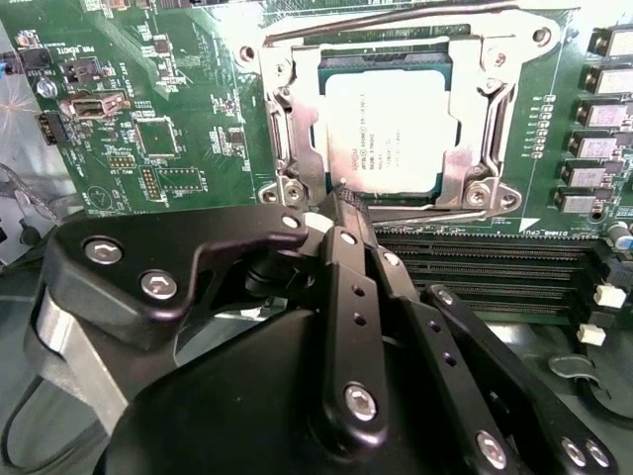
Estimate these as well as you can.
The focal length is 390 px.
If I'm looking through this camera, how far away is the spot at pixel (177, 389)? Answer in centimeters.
6.0
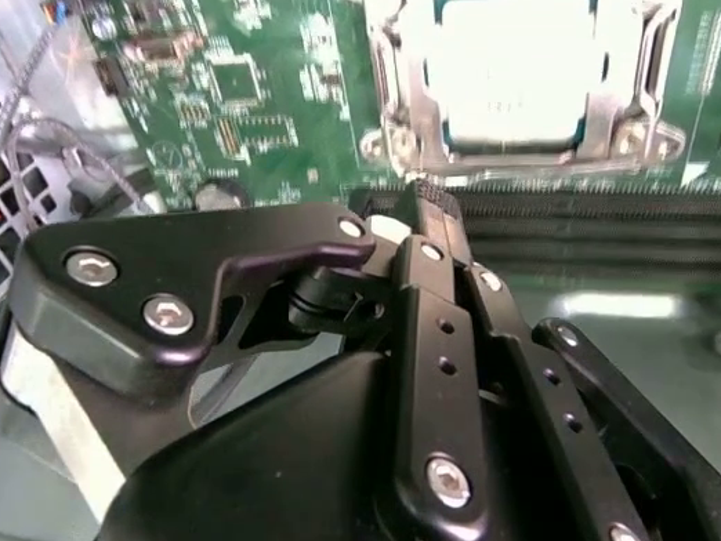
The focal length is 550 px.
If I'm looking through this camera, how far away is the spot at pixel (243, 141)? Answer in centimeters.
20.2
